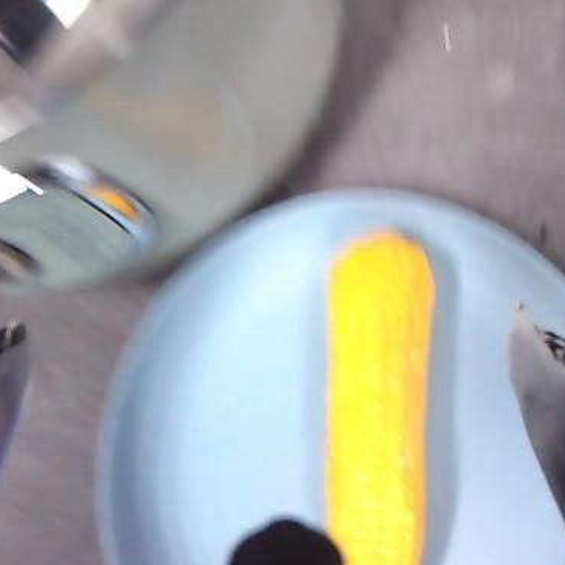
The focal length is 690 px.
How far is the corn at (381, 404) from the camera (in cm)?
23.9
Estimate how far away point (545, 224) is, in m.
0.28
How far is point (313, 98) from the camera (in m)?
0.30
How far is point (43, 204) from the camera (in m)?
0.24
